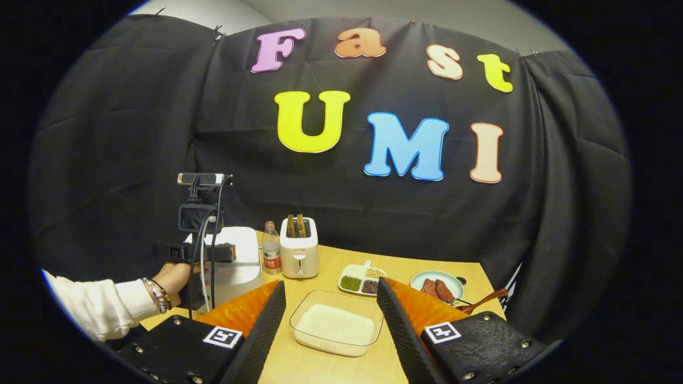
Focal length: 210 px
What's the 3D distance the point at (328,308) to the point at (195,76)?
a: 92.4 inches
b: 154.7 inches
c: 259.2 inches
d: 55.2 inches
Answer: d
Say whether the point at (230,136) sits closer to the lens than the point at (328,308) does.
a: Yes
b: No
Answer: b
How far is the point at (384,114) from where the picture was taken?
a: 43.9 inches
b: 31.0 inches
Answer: b
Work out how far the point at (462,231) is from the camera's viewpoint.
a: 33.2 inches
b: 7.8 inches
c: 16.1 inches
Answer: a
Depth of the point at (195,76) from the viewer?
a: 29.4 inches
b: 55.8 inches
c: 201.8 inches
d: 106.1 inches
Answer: a
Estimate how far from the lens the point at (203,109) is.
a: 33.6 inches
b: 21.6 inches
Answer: a
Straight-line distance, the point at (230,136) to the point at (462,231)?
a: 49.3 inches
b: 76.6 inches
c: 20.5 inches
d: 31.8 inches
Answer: a
